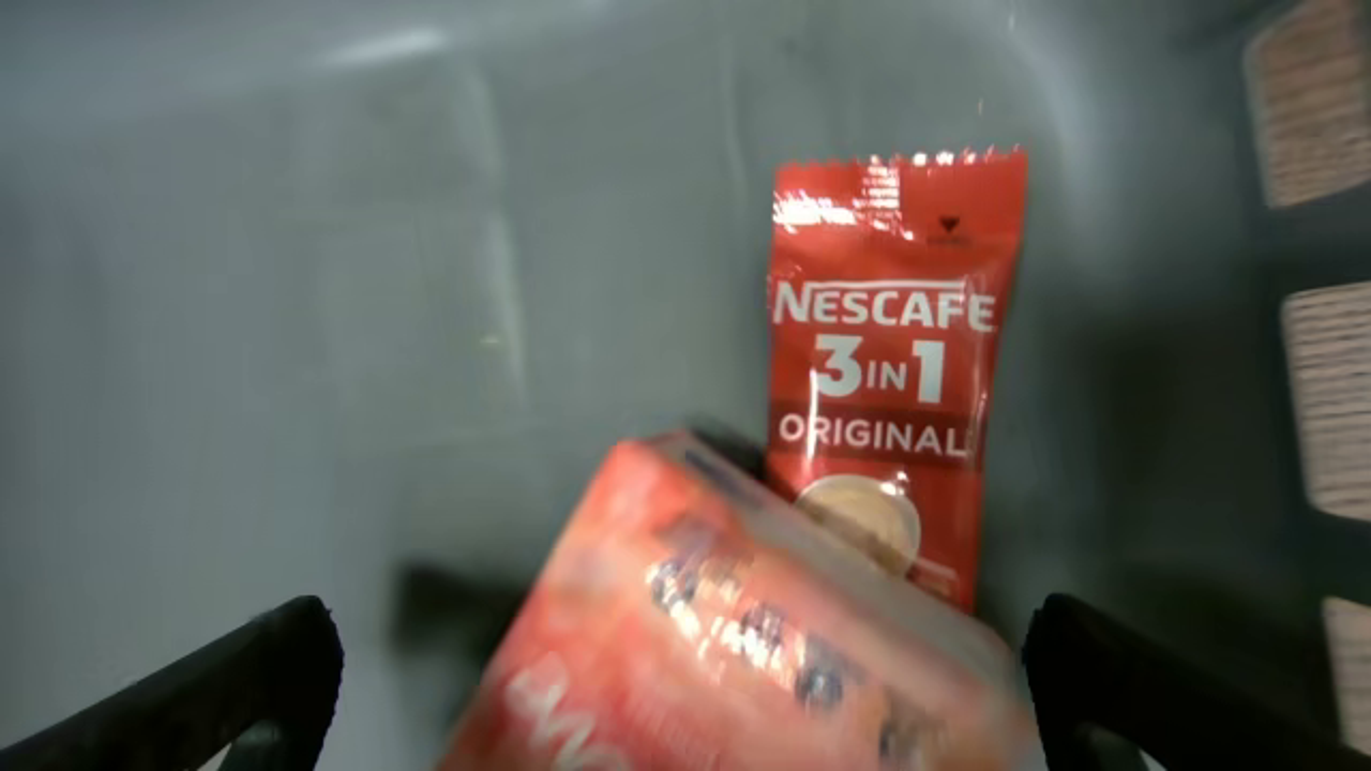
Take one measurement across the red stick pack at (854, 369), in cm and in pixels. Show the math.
Physical size ≈ 3.2 cm
Edges: (771, 363), (991, 379)
Size in the image = √((991 - 771)² + (379 - 363)²) = 221 px
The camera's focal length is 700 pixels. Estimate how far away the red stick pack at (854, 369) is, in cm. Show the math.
Depth = focal length · physical size / size in the image = 700 · 3.2 / 221 = 10.1 cm
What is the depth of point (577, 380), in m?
0.113
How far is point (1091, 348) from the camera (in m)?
0.102
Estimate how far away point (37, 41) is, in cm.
12.2
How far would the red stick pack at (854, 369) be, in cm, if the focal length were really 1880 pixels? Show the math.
Depth = focal length · physical size / size in the image = 1880 · 3.2 / 221 = 27.2 cm
